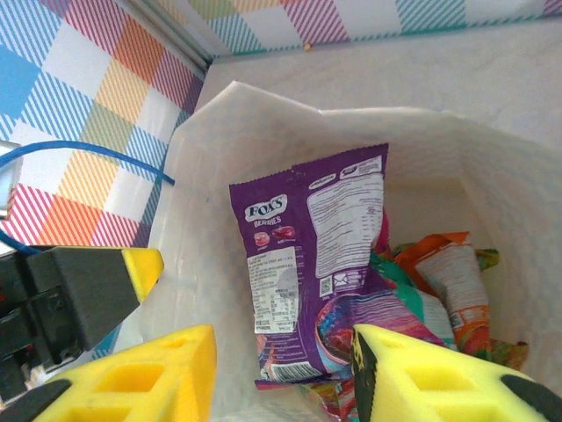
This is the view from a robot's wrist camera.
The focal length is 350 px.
### how much distance between gripper fingers and the purple packet located at (309, 219)
Use cm. Number only.
15.8

### The crinkly orange packet located at (442, 264): still ahead of the fingertips after they advance 9.2 centimetres in the direction they face?
Yes

### How far left or right should I steer the arm to line up with the crinkly orange packet located at (442, 264) in cm? Number only. Positive means right.
15.2

